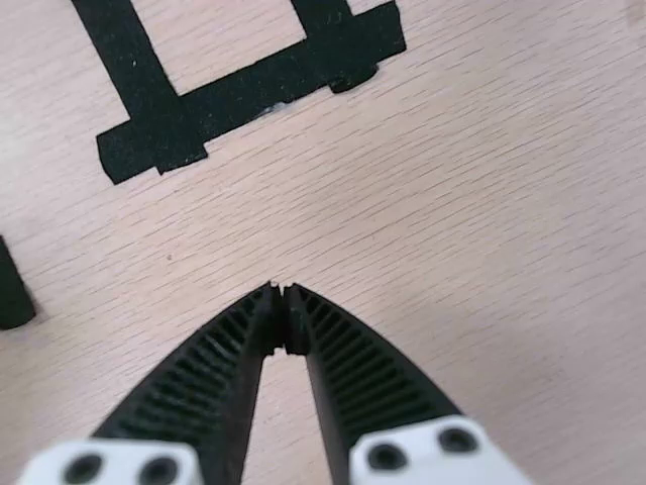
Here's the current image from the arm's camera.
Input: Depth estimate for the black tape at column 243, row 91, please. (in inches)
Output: Around 6.4 in.
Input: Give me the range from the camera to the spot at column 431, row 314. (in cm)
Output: About 16.8 cm.
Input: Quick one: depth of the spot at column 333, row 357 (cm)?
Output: Around 10.2 cm.
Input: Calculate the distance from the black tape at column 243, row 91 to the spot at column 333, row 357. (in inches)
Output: Around 4.1 in.
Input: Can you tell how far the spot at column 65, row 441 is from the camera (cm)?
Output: It's 16.5 cm away.
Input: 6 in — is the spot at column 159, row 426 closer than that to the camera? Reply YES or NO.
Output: YES.
